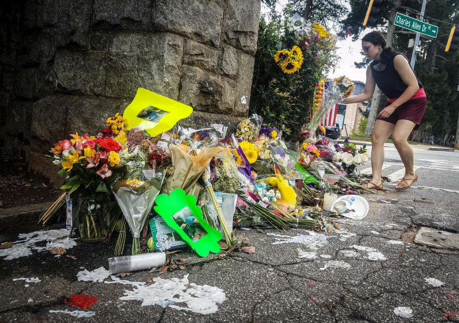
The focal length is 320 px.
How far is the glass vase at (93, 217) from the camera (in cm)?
197.9
